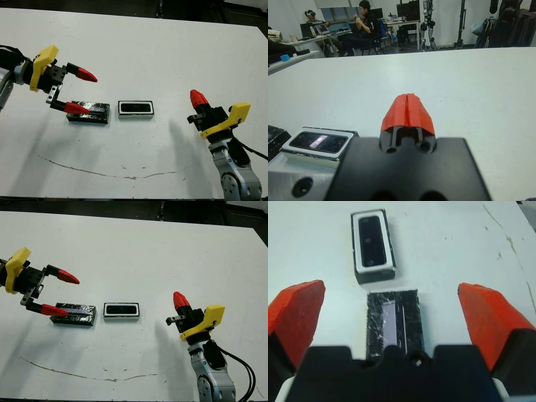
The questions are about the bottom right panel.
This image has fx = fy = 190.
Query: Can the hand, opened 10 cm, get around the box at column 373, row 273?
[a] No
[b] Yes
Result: [b]
